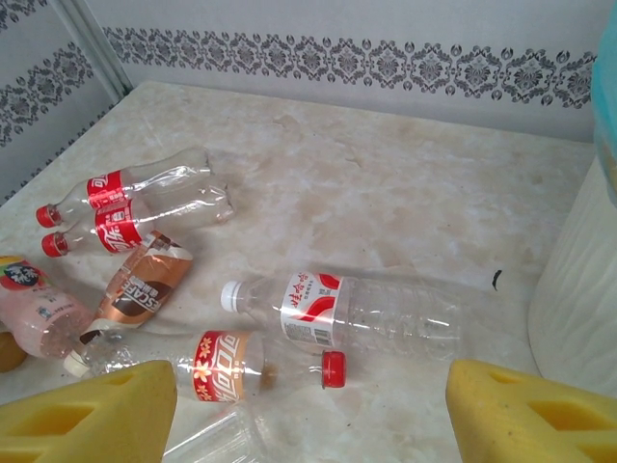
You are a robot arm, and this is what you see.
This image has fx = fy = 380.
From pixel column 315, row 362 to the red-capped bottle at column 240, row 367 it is 8.3 centimetres.
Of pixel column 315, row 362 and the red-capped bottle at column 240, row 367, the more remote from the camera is pixel column 315, row 362.
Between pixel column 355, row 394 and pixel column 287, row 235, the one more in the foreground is pixel column 355, row 394.
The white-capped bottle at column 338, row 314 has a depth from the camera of 32.9 centimetres.
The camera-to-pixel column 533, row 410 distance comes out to 6.8 centimetres.
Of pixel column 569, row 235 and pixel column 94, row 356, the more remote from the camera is pixel column 94, row 356.
